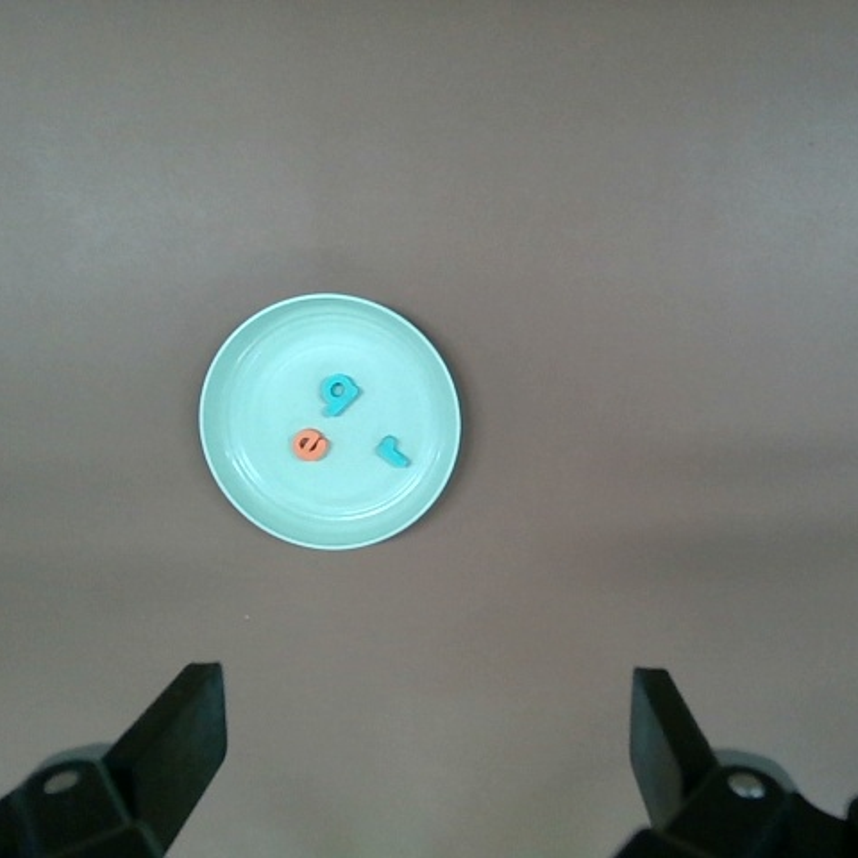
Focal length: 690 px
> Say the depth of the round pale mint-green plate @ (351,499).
The round pale mint-green plate @ (351,499) sits about 55.8 centimeters away.
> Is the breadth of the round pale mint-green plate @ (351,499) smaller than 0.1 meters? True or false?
False
